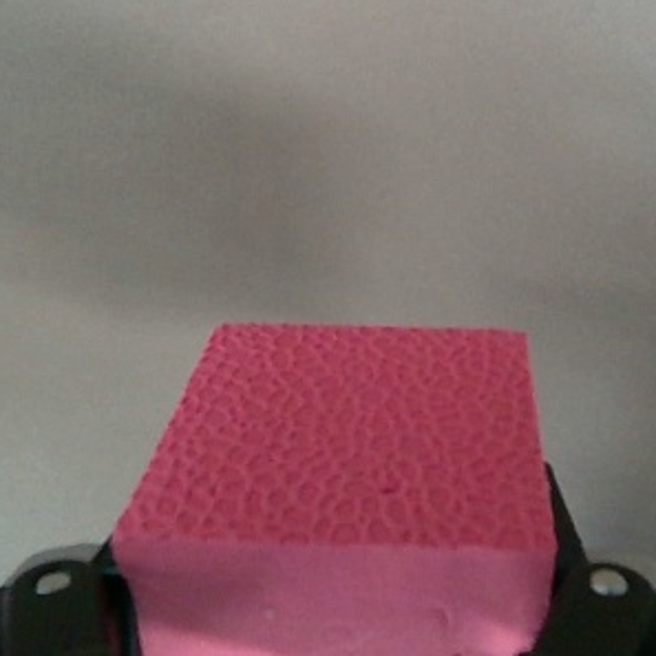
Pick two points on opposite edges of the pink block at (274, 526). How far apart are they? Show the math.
Physical size: about 5.9 cm
Edges: (118, 526), (551, 526)
Size in pixels = 551 - 118 = 433 px
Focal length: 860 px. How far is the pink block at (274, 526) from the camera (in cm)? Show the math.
Depth = focal length * physical size / size in pixels = 860 * 5.9 / 433 = 11.7 cm
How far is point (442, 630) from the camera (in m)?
0.116
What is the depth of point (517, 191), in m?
0.257
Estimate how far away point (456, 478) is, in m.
0.121
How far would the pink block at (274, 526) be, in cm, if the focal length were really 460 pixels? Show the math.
Depth = focal length * physical size / size in pixels = 460 * 5.9 / 433 = 6.3 cm
